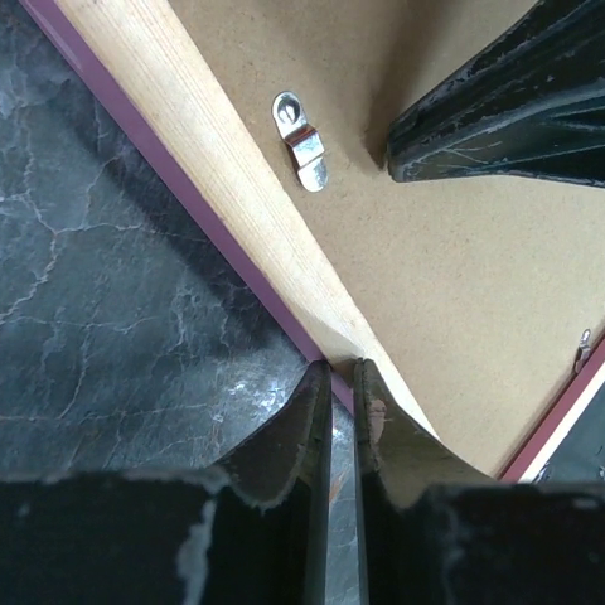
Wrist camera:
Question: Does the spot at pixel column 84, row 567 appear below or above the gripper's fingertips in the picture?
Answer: below

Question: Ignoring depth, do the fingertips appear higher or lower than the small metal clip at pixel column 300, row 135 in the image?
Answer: lower

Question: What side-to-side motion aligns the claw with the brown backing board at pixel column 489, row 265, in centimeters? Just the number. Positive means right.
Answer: 5.2

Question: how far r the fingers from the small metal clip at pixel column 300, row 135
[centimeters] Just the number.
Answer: 6.3

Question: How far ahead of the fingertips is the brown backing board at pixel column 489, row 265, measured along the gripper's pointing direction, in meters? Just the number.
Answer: 0.050

